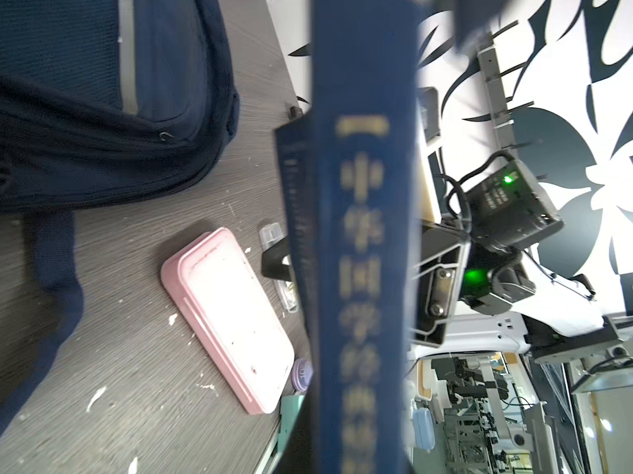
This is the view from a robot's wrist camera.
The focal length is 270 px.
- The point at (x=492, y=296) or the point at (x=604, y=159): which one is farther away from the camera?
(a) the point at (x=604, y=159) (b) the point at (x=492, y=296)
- (a) the point at (x=604, y=159)
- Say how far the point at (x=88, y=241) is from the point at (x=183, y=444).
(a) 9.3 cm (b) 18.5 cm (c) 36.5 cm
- (b) 18.5 cm
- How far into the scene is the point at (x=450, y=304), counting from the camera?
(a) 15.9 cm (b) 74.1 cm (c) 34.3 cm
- (a) 15.9 cm
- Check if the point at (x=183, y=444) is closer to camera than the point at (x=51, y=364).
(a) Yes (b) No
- (b) No
